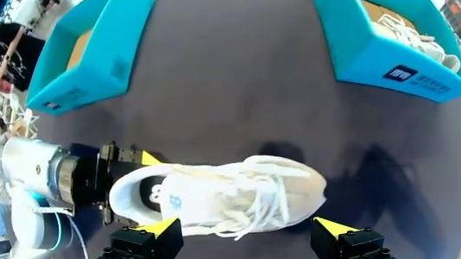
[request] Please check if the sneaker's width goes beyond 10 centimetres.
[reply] no
